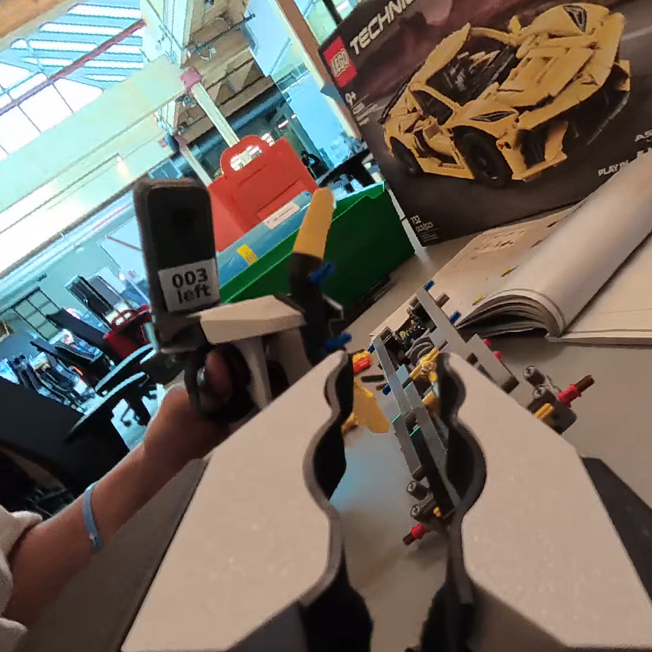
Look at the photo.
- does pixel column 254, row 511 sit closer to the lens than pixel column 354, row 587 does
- yep
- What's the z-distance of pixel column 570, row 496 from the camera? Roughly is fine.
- 8 centimetres
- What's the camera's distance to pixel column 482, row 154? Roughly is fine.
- 55 centimetres
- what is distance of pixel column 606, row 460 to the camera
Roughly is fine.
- 21 centimetres
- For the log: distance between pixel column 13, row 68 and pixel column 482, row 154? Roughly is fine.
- 661 centimetres
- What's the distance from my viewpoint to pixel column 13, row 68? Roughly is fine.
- 597 centimetres
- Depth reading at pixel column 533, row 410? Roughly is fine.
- 21 centimetres
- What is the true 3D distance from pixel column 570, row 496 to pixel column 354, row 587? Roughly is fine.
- 20 centimetres
